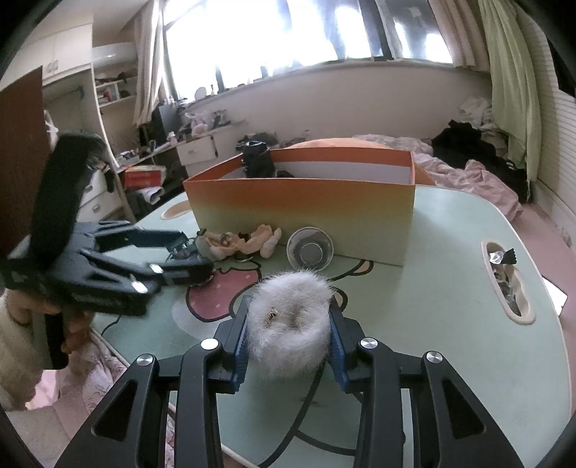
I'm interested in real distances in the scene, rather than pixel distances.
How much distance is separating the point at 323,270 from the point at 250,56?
6.296 feet

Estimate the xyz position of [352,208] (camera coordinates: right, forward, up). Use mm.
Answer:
(45, 150, 26)

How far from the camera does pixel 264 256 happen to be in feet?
0.630

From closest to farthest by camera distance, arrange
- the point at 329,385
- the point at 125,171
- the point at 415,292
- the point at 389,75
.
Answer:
the point at 329,385
the point at 415,292
the point at 389,75
the point at 125,171

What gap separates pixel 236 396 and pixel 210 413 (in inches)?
2.57

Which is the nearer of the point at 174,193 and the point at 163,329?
the point at 163,329

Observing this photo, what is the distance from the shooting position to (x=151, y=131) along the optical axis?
169.2cm

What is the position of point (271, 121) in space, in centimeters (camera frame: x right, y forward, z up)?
(-12.2, 148.2, 93.2)

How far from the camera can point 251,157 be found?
26.0 cm

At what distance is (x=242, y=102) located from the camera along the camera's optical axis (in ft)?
4.826

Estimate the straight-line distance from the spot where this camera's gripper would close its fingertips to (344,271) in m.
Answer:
0.062

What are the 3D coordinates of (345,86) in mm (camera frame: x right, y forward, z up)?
(368, 1132, 1021)

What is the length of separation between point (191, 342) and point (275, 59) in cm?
182.4

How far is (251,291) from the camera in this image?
170 mm

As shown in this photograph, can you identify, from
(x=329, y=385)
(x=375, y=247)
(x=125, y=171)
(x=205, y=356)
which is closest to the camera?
(x=205, y=356)

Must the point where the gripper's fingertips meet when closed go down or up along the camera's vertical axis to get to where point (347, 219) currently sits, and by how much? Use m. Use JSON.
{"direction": "up", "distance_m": 0.055}

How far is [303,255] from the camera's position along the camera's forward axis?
177 millimetres

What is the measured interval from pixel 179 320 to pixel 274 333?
104 mm

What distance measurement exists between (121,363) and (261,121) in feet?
5.725

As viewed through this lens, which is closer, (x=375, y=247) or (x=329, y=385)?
(x=329, y=385)

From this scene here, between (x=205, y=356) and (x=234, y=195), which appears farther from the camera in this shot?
(x=234, y=195)

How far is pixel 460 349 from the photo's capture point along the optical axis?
9.3cm

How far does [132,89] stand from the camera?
1.503 m

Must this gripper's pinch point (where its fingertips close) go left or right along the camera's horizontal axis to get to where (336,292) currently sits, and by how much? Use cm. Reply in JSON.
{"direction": "right", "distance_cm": 3.4}

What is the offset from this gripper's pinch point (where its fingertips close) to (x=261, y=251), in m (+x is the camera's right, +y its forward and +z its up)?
(-0.024, 0.060, 0.031)

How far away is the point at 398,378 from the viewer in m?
0.056
